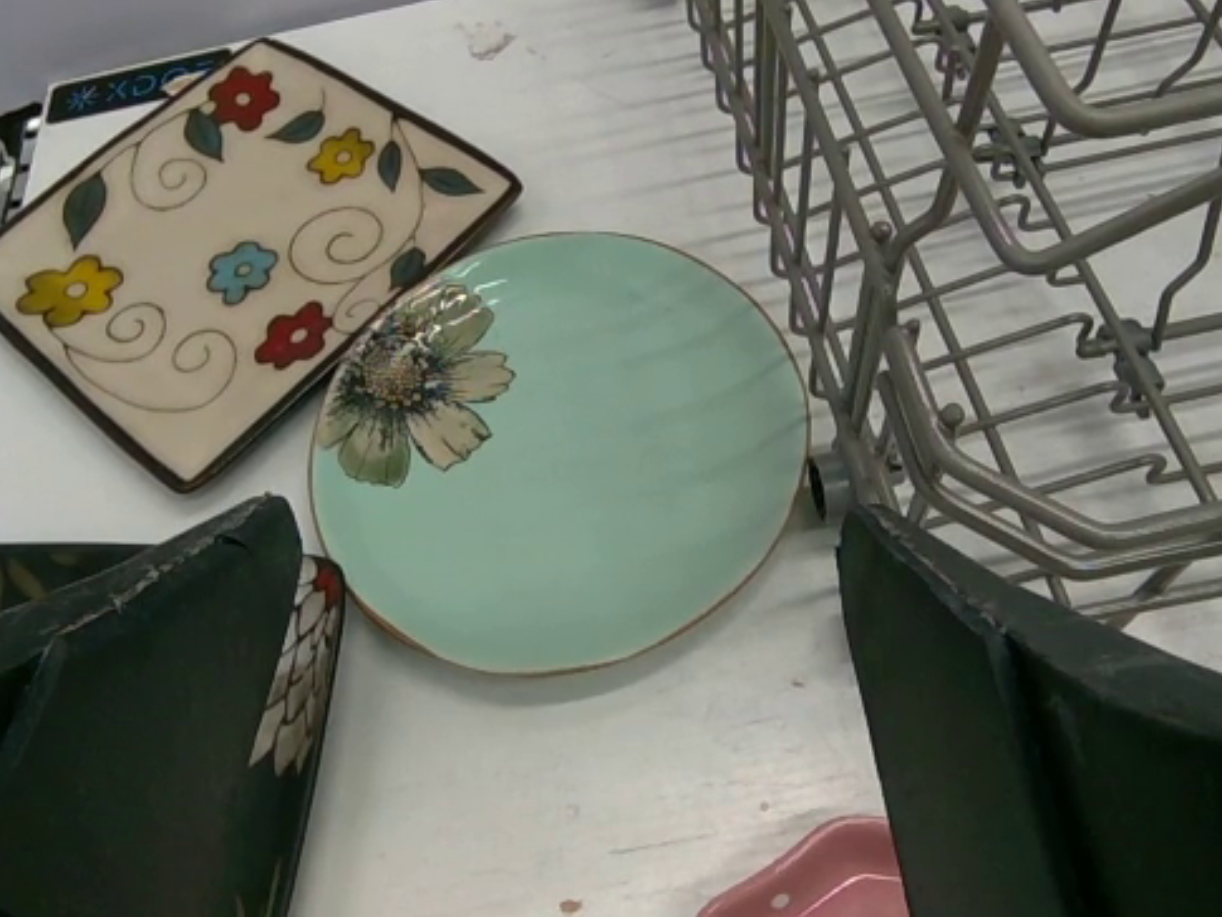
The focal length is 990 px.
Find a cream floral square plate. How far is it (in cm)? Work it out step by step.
Pixel: (195, 275)
Opposite edges: (65, 391), (381, 99)
Size in the image = √((381 − 65)² + (391 − 99)²) = 430 px
True size ≈ 21.5 cm
Distance from the camera = focal length × true size ÷ size in the image = 990 × 21.5 ÷ 430 = 49.5 cm
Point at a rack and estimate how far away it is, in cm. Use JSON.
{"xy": [1107, 321], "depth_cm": 38.0}
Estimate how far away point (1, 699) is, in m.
0.079
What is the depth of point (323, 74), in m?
0.539
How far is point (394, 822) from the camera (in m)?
0.339
